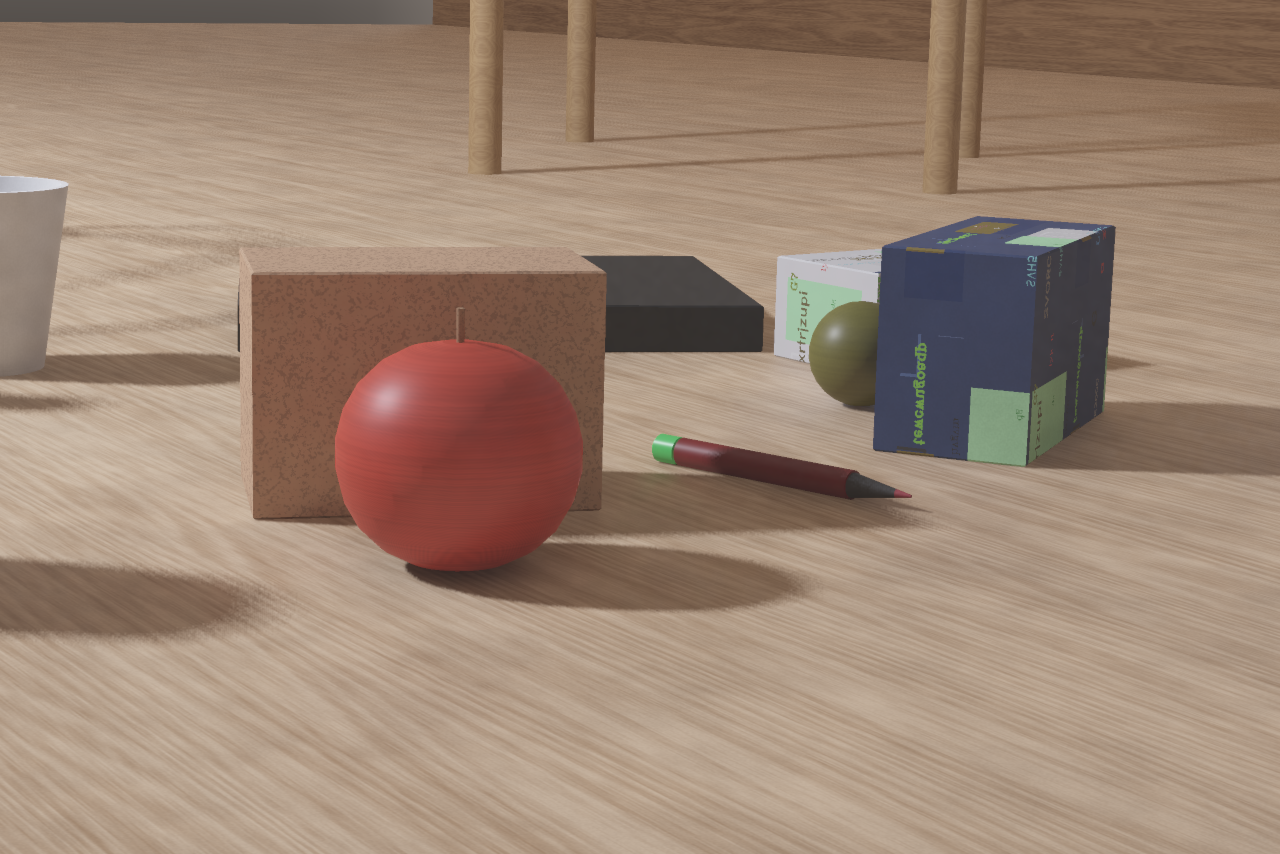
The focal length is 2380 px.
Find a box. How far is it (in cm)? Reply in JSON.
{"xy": [992, 338], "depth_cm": 87.8}
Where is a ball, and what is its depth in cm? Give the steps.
Location: (847, 353)
Edge pixels: (840, 401), (845, 304)
Apparent size = sqrt((845 - 840)^2 + (401 - 304)^2) = 97 px
True size ≈ 4.0 cm
Depth = focal length * true size / apparent size = 2380 * 4.0 / 97 = 98.1 cm
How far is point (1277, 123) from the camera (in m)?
2.933
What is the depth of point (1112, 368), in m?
1.105
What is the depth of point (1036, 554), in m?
0.752
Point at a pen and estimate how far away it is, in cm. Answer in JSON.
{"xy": [770, 468], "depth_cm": 83.7}
